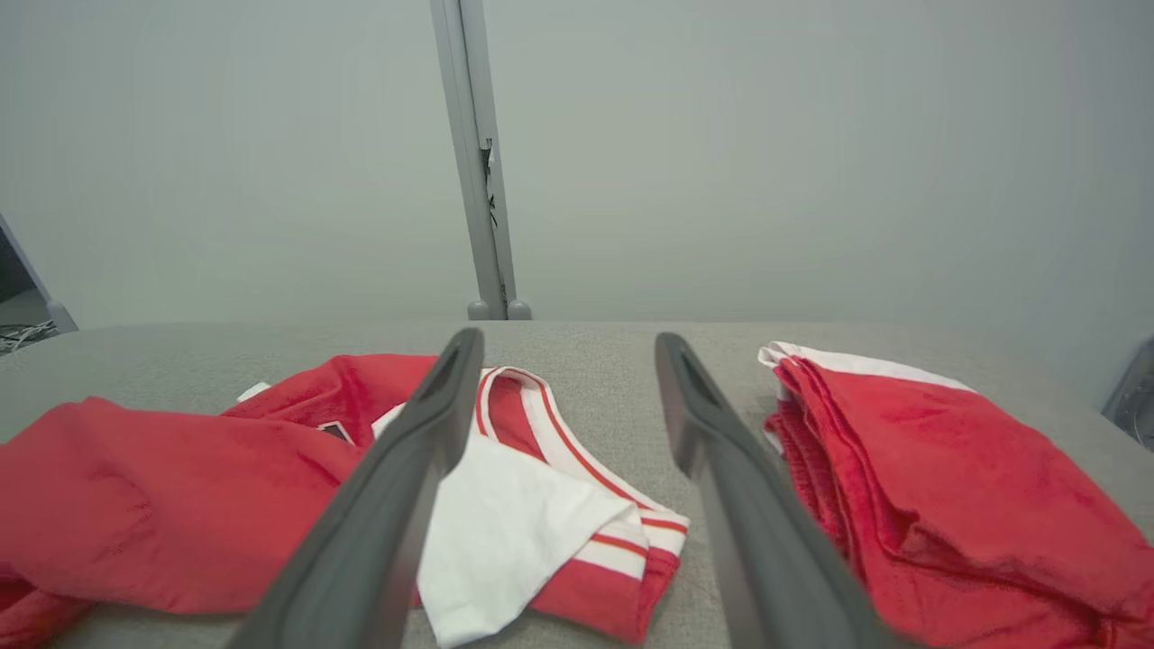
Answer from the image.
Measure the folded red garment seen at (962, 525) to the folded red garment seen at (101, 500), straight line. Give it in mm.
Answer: About 378 millimetres.
